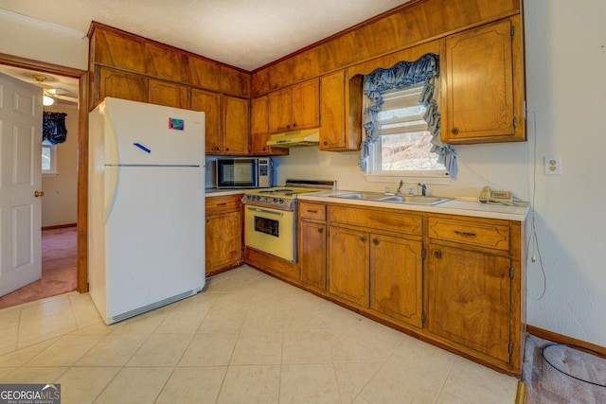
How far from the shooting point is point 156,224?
2.44m

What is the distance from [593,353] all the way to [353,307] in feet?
5.07

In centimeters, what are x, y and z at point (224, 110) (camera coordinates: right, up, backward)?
(-95, 112, -359)

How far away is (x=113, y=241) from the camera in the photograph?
2217 mm

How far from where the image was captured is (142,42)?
2.87 m

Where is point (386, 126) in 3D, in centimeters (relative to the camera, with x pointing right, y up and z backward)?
(82, 74, -288)

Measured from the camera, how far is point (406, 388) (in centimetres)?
160

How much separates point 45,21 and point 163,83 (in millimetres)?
979

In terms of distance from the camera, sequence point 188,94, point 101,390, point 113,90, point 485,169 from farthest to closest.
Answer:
point 188,94
point 113,90
point 485,169
point 101,390

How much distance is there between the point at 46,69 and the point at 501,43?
11.9 feet

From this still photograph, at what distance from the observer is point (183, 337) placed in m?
2.09

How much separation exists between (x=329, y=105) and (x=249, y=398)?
8.13 ft

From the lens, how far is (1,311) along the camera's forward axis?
7.97 feet

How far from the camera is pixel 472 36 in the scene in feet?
6.59

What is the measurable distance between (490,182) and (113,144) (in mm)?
2830

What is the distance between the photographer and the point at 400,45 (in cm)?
236

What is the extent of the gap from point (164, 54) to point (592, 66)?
352 cm

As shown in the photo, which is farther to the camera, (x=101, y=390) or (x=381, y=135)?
(x=381, y=135)

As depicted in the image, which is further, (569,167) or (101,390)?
(569,167)

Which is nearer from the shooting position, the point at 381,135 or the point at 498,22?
the point at 498,22

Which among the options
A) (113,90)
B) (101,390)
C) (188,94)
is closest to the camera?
(101,390)

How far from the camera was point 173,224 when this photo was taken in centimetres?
255

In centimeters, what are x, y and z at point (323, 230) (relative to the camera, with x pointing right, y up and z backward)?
(18, -25, -262)
